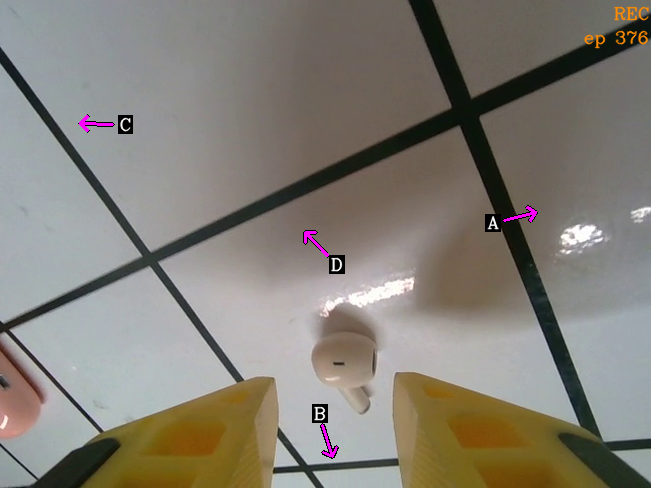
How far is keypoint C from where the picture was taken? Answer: 10.9 centimetres.
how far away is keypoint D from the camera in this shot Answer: 10.5 centimetres.
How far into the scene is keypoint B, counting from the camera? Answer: 14.8 centimetres.
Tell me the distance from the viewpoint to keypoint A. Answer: 8.6 centimetres.
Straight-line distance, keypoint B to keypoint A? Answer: 11.4 centimetres.
